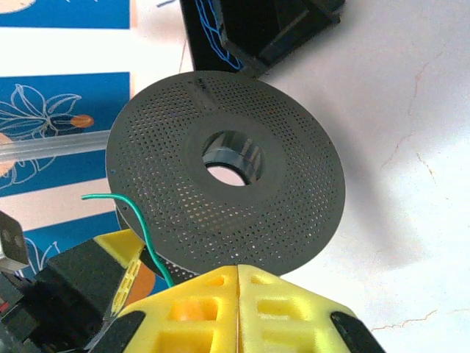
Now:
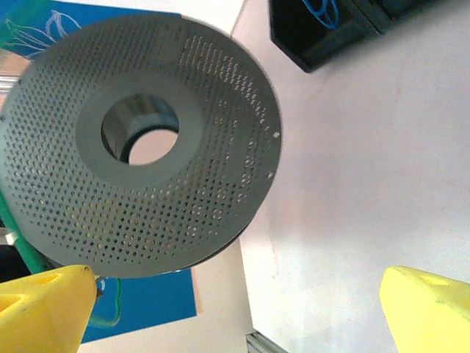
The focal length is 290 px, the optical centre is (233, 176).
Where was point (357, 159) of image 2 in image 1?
hidden
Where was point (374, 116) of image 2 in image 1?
hidden
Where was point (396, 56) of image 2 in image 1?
[283, 77]
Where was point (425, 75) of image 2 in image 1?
[302, 86]
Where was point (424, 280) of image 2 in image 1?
on the gripper
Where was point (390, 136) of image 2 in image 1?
hidden
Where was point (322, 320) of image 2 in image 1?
hidden
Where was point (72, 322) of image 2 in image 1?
on the gripper
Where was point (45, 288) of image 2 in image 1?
on the gripper
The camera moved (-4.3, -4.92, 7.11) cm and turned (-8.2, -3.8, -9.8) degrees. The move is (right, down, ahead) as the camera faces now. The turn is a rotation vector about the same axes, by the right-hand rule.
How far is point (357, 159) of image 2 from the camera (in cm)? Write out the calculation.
Match in image 1: hidden, so can't triangulate
Estimated depth ≈ 34.0 cm
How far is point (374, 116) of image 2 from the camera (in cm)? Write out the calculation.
Match in image 1: hidden, so can't triangulate
Estimated depth ≈ 31.0 cm
